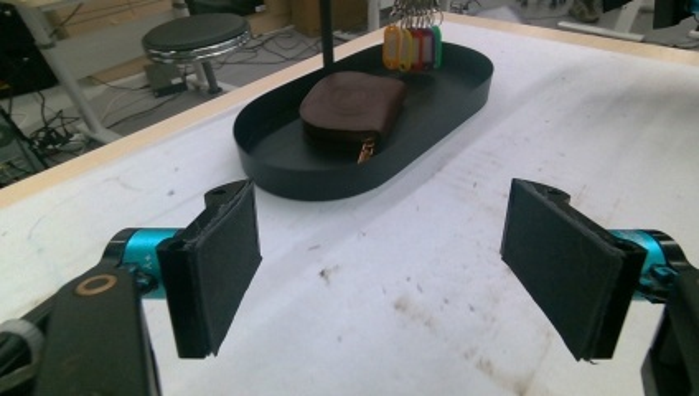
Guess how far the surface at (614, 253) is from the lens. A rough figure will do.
67 millimeters
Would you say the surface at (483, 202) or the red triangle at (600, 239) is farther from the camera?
red triangle not found
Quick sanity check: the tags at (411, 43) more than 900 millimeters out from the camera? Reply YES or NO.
NO
